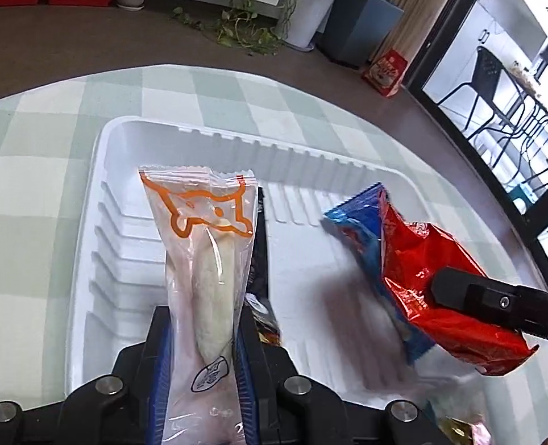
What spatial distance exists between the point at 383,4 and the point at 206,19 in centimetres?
107.1

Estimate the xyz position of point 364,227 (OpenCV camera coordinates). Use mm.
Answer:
(66, 3, 251)

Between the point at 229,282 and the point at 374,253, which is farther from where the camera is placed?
the point at 374,253

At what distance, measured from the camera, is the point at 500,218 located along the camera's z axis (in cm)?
186.7

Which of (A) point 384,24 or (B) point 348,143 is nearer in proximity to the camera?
(B) point 348,143

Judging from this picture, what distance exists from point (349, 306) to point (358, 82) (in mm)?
2132

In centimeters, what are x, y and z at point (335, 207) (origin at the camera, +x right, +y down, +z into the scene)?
(4.9, -1.2, 27.5)

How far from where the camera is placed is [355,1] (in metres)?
1.77

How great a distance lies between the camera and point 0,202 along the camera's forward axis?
0.531ft

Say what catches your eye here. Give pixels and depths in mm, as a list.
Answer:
- white tray [157, 138]: 224 mm

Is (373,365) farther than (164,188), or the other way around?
(373,365)

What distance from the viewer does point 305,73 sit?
178.0 cm

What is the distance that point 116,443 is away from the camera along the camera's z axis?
0.180ft

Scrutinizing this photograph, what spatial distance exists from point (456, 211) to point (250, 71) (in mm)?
1340

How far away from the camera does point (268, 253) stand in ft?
0.76

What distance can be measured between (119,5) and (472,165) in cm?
240.0

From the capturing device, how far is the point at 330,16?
1.94 m

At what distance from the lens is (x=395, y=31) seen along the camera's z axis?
208.3cm
